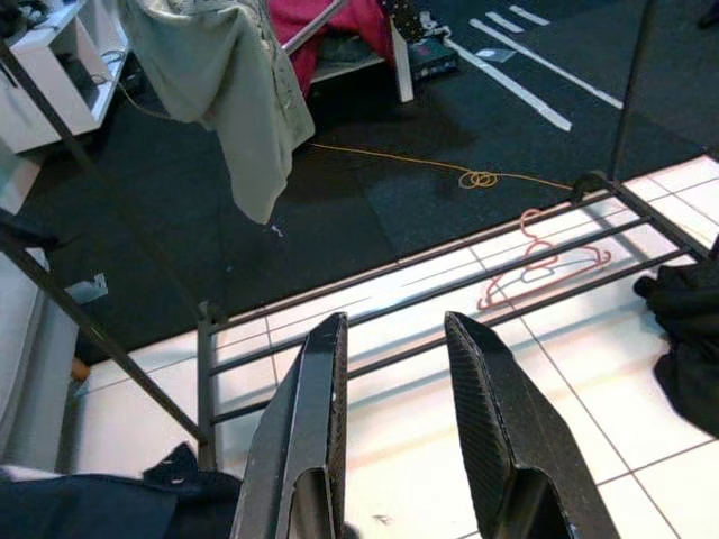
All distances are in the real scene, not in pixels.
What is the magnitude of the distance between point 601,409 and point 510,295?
11.87 inches

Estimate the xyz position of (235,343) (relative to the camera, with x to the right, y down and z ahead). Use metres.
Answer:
(-0.299, 0.191, 1.085)

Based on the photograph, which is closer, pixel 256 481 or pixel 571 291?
pixel 256 481

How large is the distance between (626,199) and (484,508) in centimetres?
109.5

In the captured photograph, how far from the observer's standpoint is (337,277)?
1184mm

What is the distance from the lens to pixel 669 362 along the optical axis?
0.861 m

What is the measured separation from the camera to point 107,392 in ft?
3.464

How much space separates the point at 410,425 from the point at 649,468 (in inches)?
16.03

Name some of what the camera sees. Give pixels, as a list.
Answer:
- pink hanger (545, 271)

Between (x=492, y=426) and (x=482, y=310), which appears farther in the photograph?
(x=482, y=310)

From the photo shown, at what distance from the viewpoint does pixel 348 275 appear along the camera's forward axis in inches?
46.64

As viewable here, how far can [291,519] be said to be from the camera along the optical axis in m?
0.065

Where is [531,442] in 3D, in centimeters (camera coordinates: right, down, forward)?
(2.7, 2.8, 7.1)

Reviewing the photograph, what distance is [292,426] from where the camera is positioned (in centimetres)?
7.5

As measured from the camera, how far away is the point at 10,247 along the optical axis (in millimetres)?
482

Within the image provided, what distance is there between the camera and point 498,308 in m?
1.027

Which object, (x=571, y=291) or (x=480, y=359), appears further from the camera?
(x=571, y=291)

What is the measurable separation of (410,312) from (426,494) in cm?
40.1
